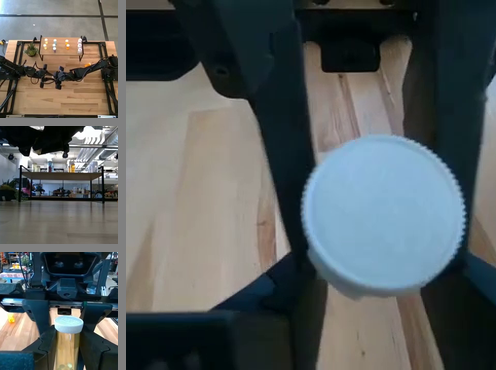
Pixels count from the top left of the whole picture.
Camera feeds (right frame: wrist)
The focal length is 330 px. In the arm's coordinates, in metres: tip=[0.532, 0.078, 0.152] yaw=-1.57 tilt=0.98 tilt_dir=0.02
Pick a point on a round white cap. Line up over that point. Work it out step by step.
Round white cap: at (384, 214)
Spot straight below the gripper: (366, 339)
Offset right in the picture ~ -0.003 m
Offset up in the picture ~ -0.017 m (as if seen from straight overhead; perspective puts the point's pixel above the landing spot)
Picture right, in the arm's axes = (cos(yaw), sin(yaw)) = (cos(-1.57), sin(-1.57)) = (0.001, -1.000)
Picture up, in the arm's axes = (-sin(yaw), cos(yaw)) = (1.000, 0.001)
Move = offset right * picture right + offset up * picture up = -0.003 * (0.001, -1.000) + (-0.017) * (1.000, 0.001) = (-0.017, 0.003) m
Goal = tip + move = (0.532, 0.078) + (-0.017, 0.003) = (0.515, 0.081) m
Distance to move = sqrt((-0.017)**2 + 0.003**2) = 0.017 m
Already lined up (within 0.02 m)? 0.017 < 0.02, so yes
